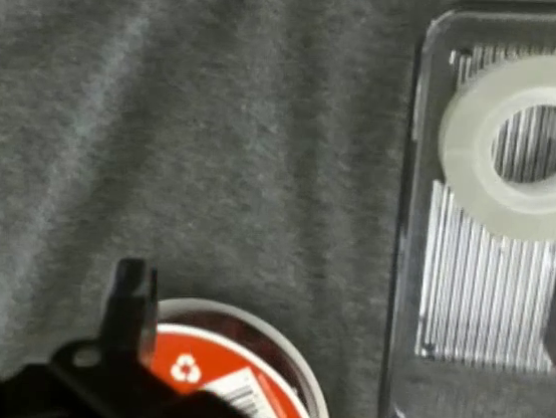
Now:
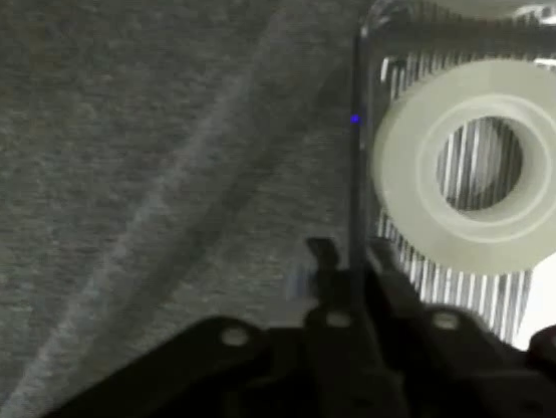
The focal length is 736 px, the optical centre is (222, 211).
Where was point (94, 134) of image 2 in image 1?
out of view
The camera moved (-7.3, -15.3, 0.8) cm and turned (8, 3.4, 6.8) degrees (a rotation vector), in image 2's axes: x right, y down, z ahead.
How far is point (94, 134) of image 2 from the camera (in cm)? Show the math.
Match in image 1: out of view, so can't triangulate
Estimated depth ≈ 22.3 cm
